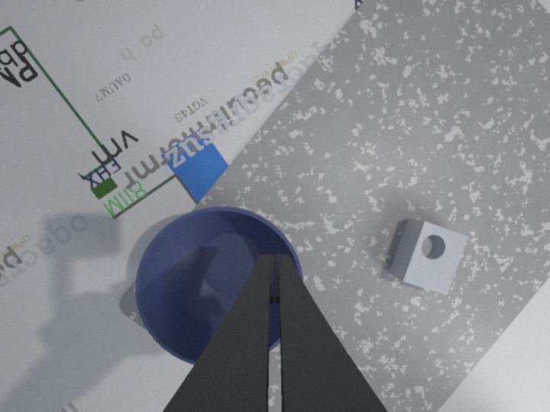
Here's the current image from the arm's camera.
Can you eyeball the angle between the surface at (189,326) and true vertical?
20 deg
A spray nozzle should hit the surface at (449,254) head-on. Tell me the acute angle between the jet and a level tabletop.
90 deg
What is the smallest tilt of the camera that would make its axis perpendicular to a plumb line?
85 deg
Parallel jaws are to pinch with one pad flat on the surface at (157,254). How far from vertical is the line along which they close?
82 deg
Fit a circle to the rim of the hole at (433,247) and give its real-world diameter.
2.7 centimetres
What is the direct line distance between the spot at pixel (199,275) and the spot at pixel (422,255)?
23.9 centimetres
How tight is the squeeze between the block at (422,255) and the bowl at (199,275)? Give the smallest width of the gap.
11.8 centimetres
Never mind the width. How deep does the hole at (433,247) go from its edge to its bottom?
1.1 centimetres
